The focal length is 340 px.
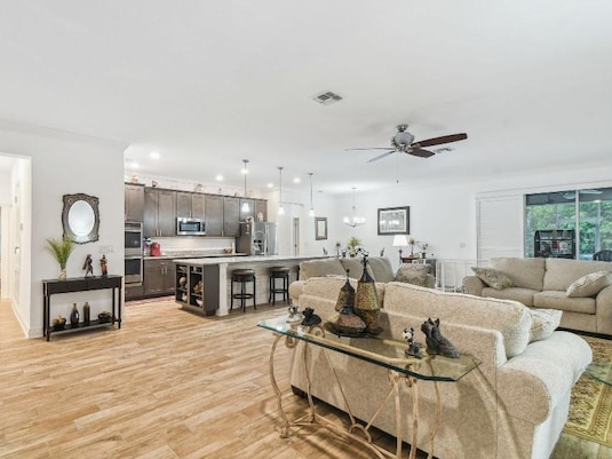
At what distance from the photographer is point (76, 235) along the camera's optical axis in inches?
180

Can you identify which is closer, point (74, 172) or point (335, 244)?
point (74, 172)

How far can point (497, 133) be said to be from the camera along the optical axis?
4.91 m

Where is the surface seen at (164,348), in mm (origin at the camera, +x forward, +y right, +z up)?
(3939, -1682, -1407)

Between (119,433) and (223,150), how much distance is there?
4.25 m

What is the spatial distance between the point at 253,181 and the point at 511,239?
6101mm

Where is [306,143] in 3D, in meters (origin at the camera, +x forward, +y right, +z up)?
(5.25, -0.01, 1.30)

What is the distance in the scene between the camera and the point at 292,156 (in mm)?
6012

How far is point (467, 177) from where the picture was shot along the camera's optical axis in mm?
8390

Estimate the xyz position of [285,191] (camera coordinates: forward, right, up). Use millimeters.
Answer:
(10038, -624, 1099)

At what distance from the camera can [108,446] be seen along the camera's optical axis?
209 cm

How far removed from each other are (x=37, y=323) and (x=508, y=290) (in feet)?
22.5

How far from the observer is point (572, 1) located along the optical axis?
7.26 feet

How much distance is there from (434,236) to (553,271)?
361 cm

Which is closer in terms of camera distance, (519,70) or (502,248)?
(519,70)

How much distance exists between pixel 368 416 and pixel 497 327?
1001mm

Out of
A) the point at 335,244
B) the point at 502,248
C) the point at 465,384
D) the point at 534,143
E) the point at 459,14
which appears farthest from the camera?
the point at 335,244

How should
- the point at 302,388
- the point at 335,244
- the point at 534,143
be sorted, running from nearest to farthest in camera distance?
1. the point at 302,388
2. the point at 534,143
3. the point at 335,244

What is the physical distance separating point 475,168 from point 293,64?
5.77 metres

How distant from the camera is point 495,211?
8216 mm

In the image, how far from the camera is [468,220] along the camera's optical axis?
8.67 metres

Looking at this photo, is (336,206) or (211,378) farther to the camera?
(336,206)

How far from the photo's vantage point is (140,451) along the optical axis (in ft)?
6.73
